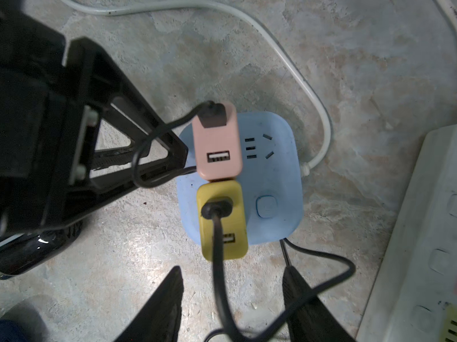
Question: Picture this frame reflected across its horizontal center line. On which side of the white power strip, right or left, does the yellow adapter at <213, 190> land?
Answer: left

Question: If someone looked at this image through the back of the sheet, on which side of the white power strip would they see the pink adapter at <219, 162>, right or left?
Answer: right

